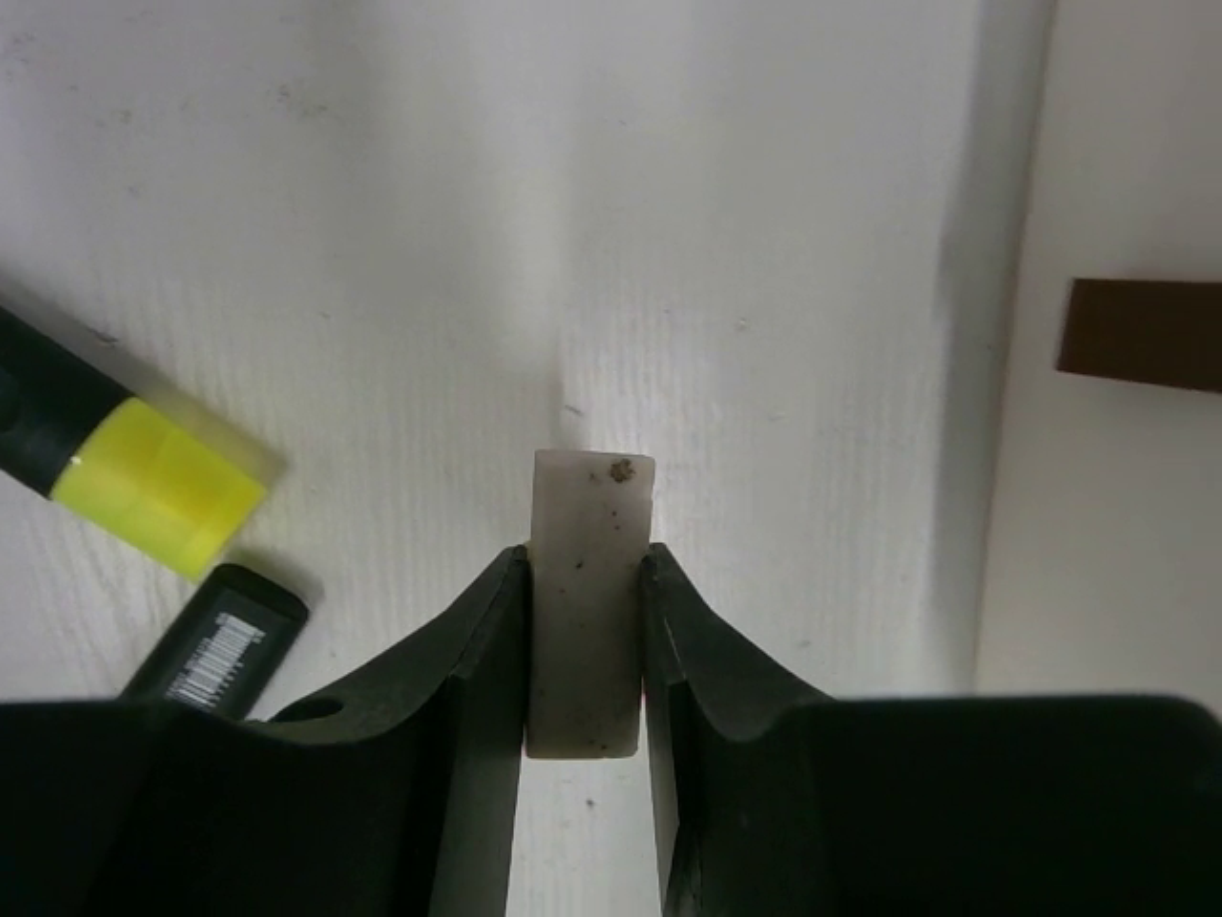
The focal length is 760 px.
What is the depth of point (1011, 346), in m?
0.20
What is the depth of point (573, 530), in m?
0.13
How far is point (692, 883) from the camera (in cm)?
7.0
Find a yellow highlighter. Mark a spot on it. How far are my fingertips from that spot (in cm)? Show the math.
Where the fingertips would meet: at (588, 561), depth ≈ 14.9 cm
Yellow highlighter: at (83, 440), depth ≈ 14.6 cm
Ahead = object depth - fingertip depth = 14.6 - 14.9 = -0.3 cm
Right of the fingertips ≈ -9.8 cm
Down from the fingertips ≈ -2.4 cm
Distance = √(ahead² + right² + down²) = √((-0.3)² + (-9.8)² + (-2.4)²) = 10.1 cm
